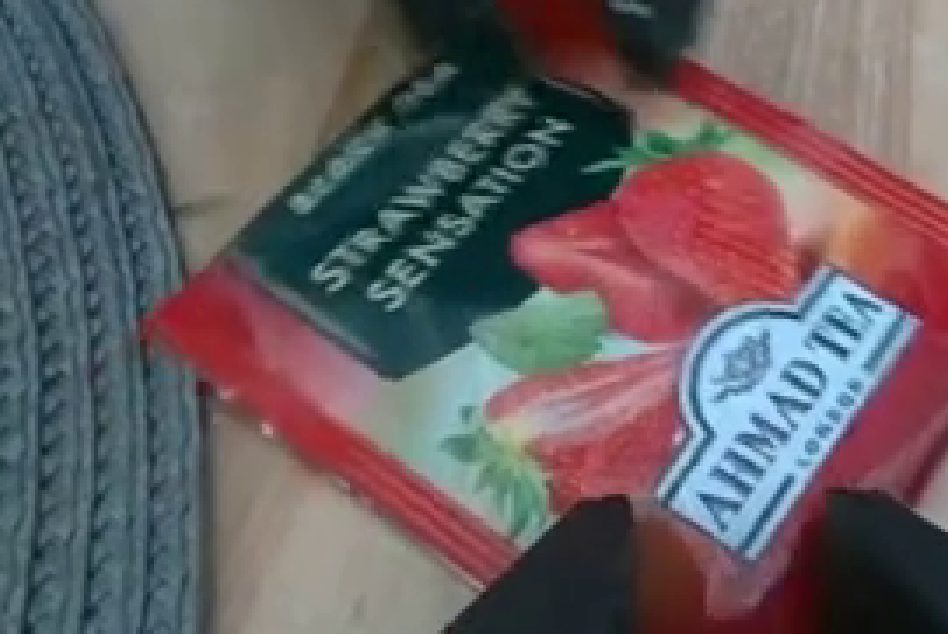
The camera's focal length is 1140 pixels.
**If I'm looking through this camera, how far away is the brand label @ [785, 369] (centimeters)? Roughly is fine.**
13 cm

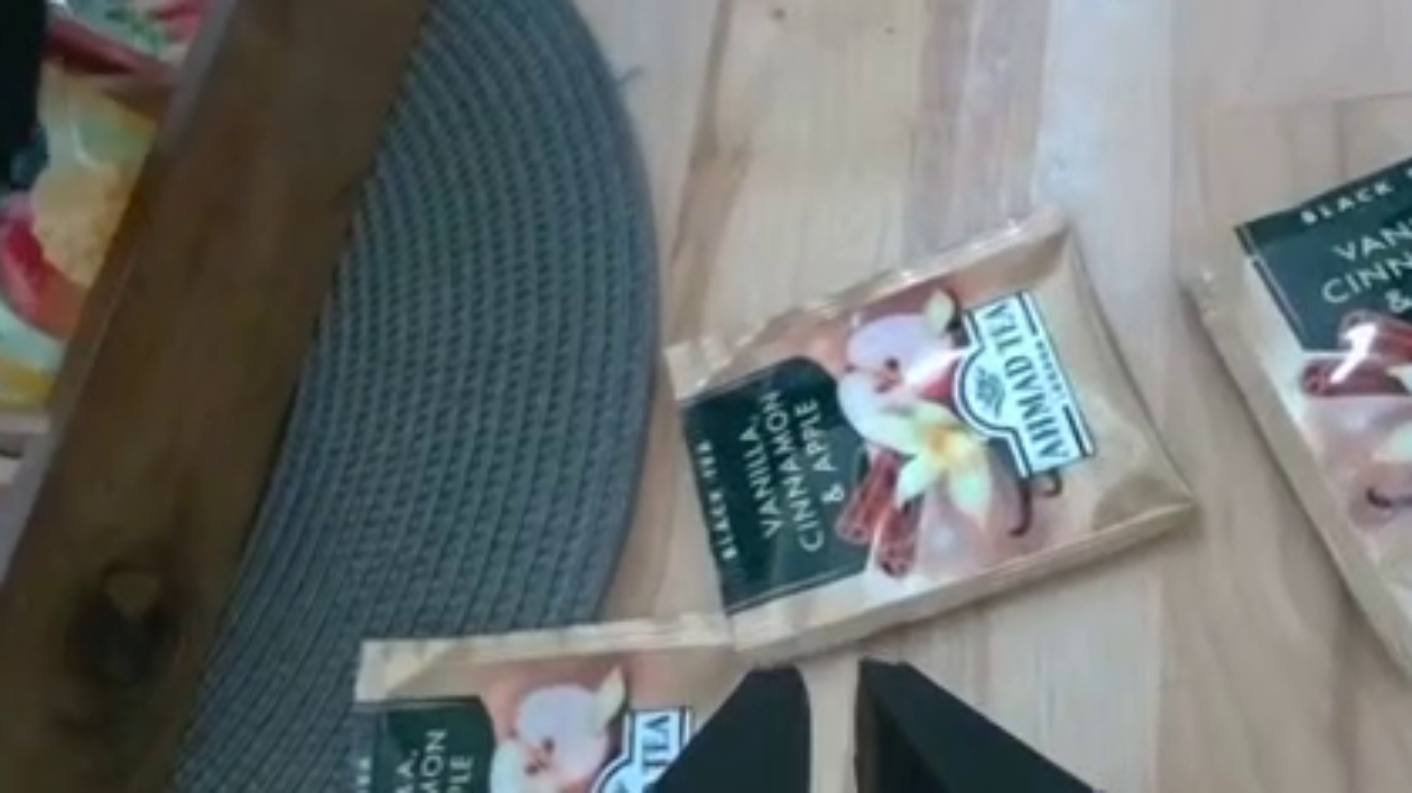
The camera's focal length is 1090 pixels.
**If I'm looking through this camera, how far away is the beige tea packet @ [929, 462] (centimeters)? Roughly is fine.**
18 cm

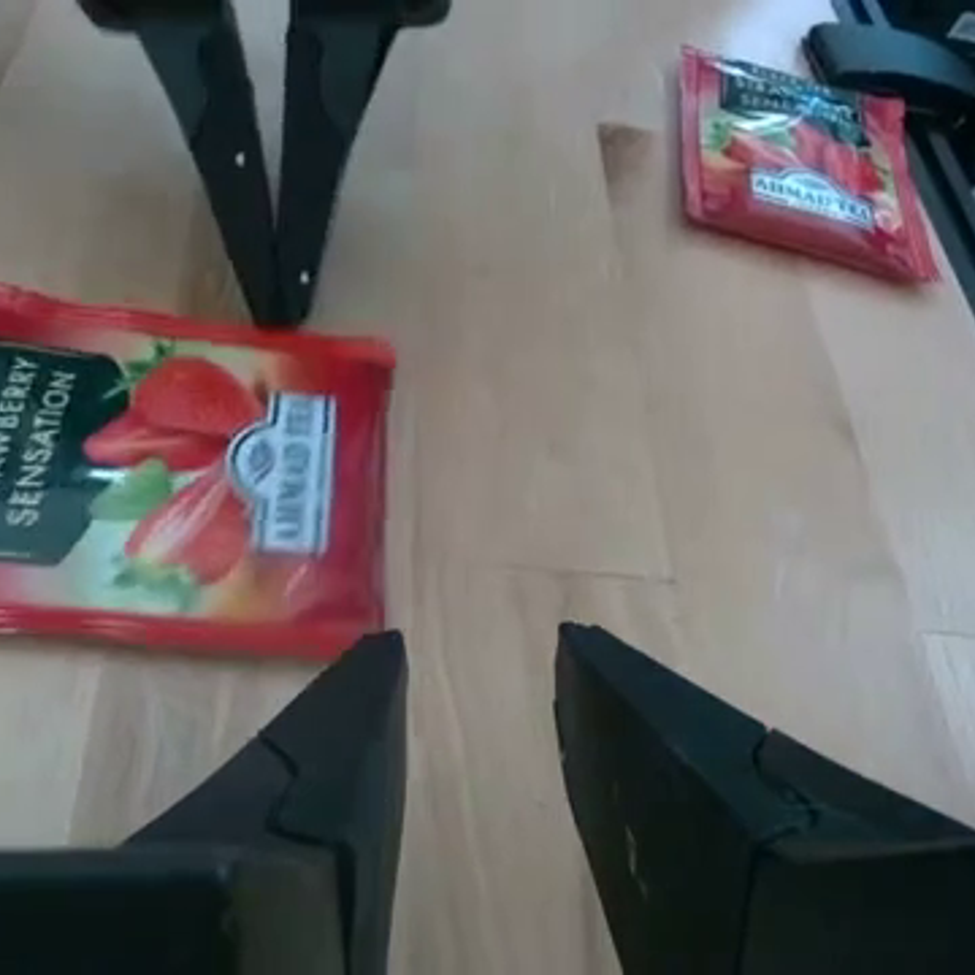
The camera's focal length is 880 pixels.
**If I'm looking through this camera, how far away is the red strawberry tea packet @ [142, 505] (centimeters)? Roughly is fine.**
14 cm

